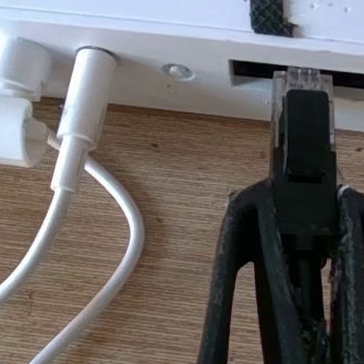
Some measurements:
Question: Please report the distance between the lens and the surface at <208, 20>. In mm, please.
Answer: 137 mm.

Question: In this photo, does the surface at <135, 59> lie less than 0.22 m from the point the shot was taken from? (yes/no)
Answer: Yes.

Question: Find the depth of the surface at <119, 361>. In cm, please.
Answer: 15.3 cm.

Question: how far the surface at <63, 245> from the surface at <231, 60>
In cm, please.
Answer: 5.7 cm.

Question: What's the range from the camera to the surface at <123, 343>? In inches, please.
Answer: 6.1 in.

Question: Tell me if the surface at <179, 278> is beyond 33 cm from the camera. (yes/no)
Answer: No.

